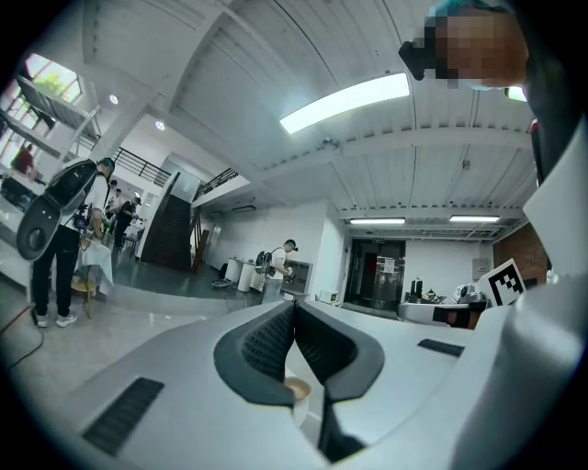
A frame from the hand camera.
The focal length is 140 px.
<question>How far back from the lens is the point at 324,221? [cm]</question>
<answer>333</answer>
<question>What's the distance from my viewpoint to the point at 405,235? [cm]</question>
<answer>428</answer>
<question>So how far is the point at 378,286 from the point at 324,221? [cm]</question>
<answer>367</answer>
